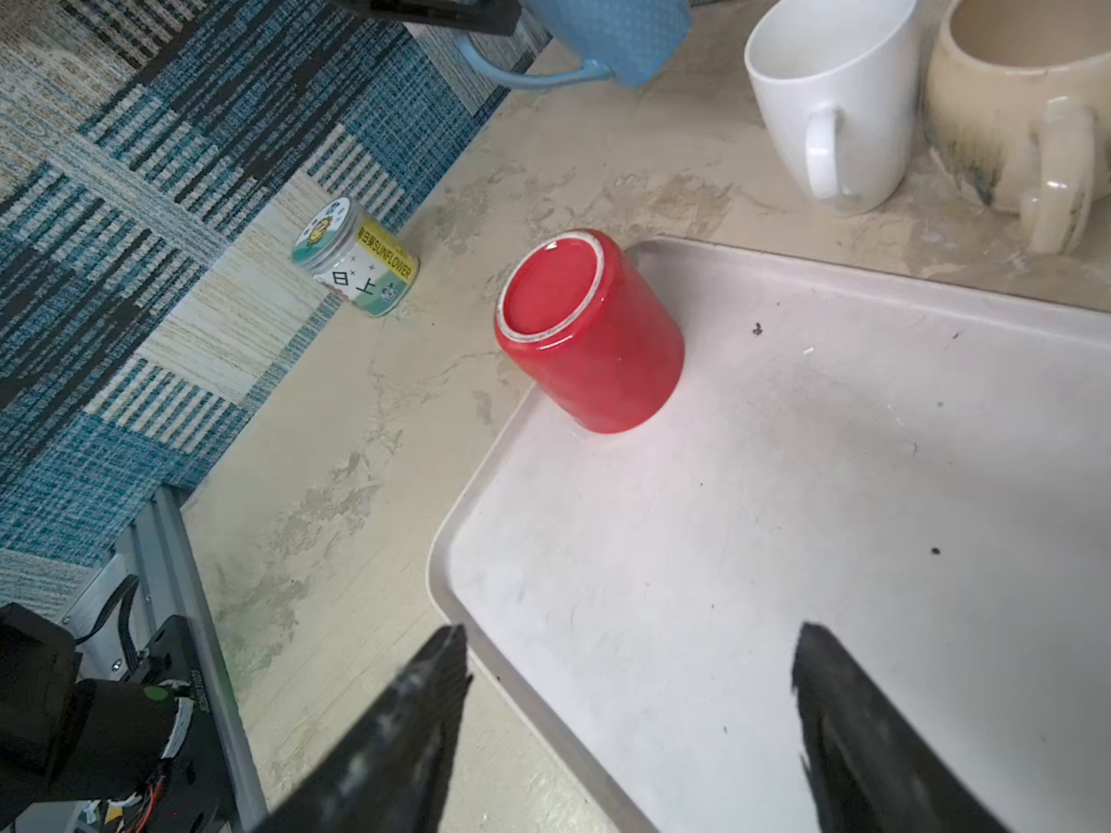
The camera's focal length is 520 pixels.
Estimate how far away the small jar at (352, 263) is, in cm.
50.0
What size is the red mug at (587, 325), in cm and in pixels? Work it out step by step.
Physical size ≈ 11.6 cm
Edges: (524, 258), (662, 406)
Size in pixels = sqrt((662 - 524)^2 + (406 - 258)^2) = 202 px
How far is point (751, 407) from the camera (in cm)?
28.9
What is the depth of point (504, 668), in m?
0.28
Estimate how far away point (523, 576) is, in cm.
30.4
